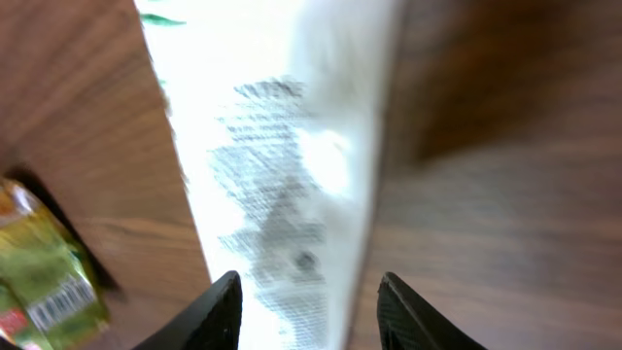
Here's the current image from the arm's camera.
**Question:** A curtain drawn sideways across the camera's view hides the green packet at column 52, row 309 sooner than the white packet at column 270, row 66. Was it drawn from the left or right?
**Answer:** left

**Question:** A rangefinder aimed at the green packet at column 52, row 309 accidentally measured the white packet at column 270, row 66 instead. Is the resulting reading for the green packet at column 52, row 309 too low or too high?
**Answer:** too low

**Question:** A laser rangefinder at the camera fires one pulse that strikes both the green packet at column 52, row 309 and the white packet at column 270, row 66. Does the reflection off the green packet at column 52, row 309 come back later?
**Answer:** yes

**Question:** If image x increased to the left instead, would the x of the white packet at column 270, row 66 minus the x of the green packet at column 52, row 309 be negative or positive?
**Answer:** negative

